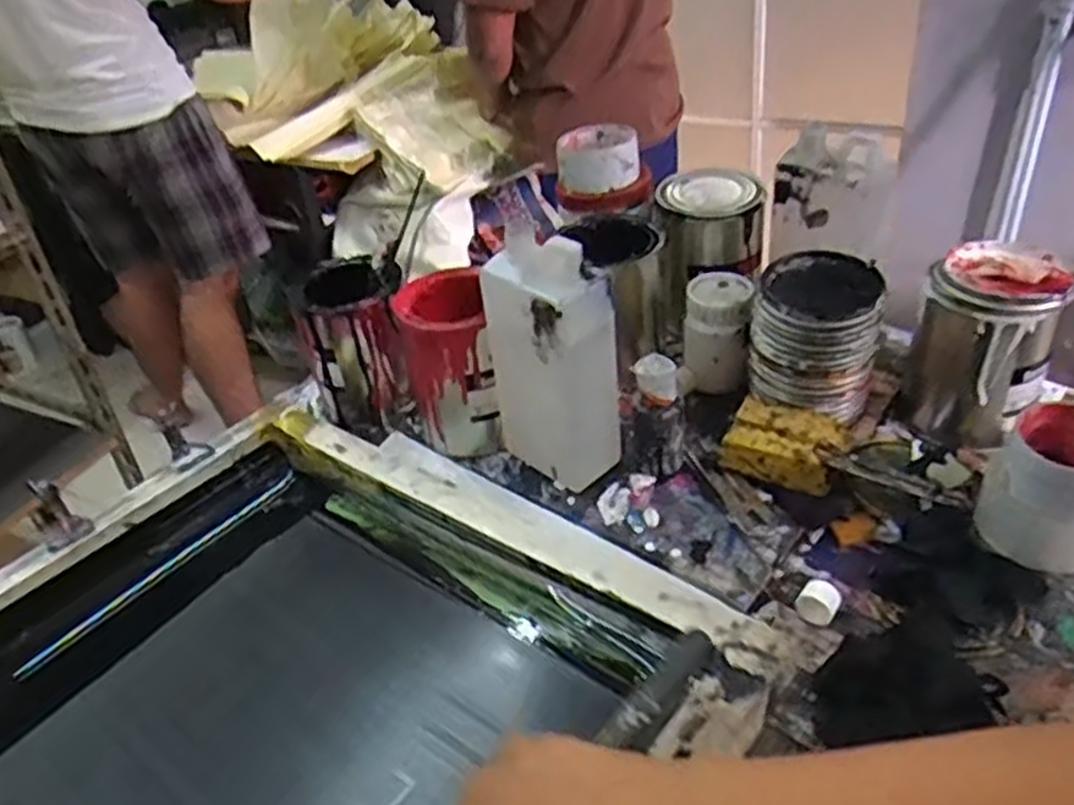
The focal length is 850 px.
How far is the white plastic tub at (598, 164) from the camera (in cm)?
89.3
